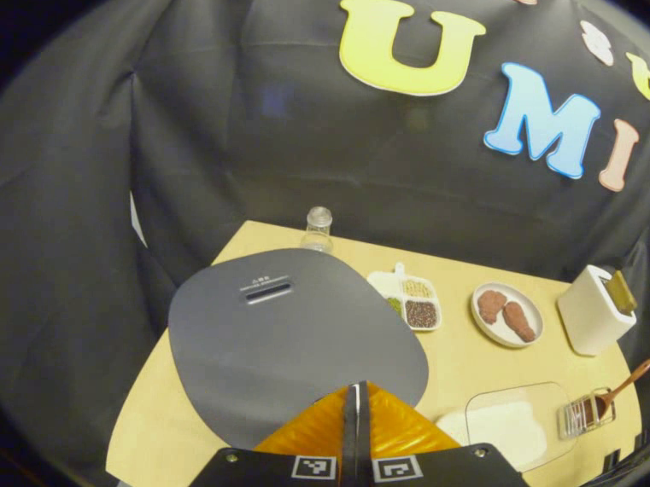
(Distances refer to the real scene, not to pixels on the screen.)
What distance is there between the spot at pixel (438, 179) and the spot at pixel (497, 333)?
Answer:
around 45.0 cm
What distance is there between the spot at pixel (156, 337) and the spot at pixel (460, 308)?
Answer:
around 102.4 cm
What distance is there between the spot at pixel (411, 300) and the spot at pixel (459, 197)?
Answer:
around 34.4 cm
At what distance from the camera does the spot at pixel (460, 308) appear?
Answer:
around 56.4 cm
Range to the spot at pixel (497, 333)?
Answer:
around 48.0 cm
